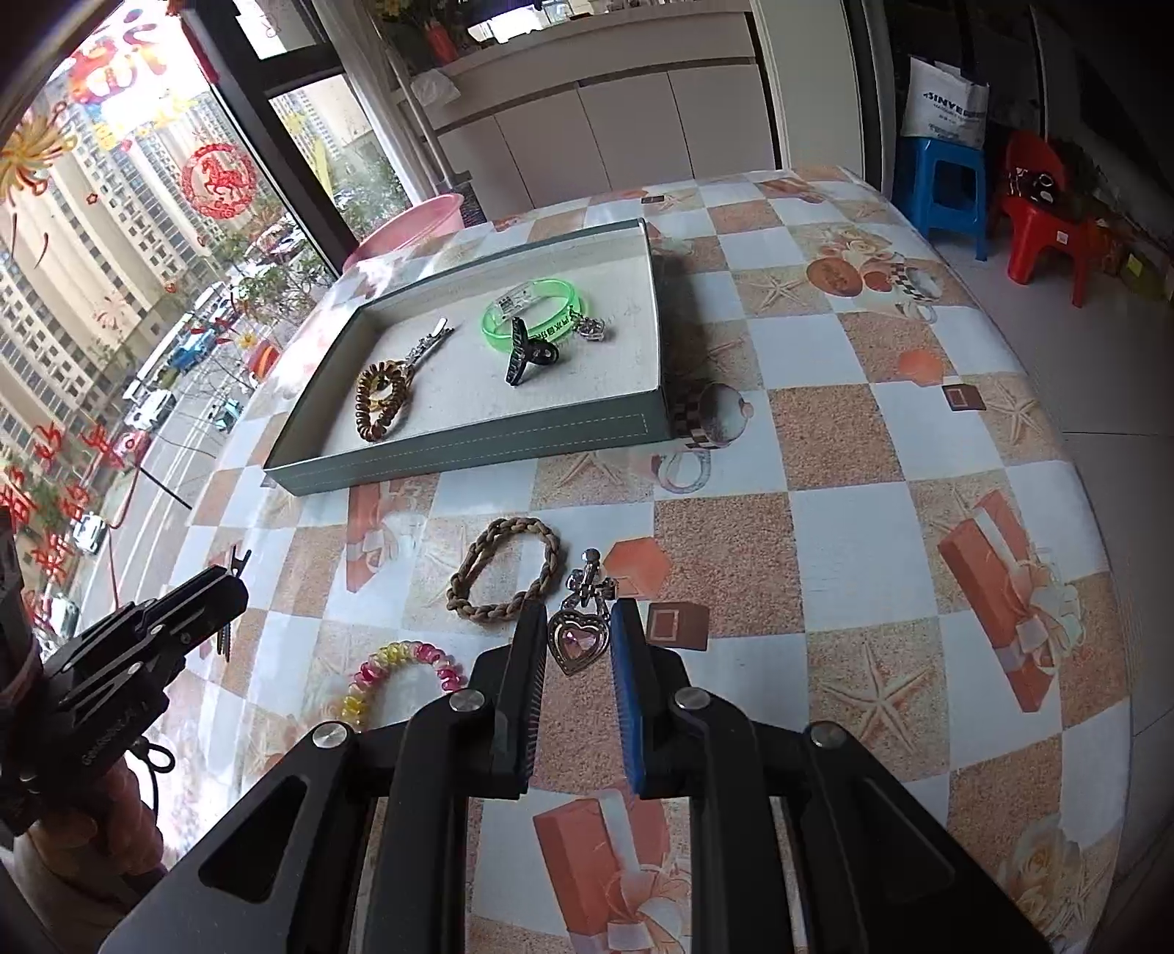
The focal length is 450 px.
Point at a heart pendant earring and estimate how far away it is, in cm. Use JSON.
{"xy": [577, 637], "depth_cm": 12.5}
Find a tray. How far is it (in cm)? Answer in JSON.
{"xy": [458, 392], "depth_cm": 29.8}
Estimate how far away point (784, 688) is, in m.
0.149
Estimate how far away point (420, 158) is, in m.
1.186
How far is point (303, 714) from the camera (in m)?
0.203
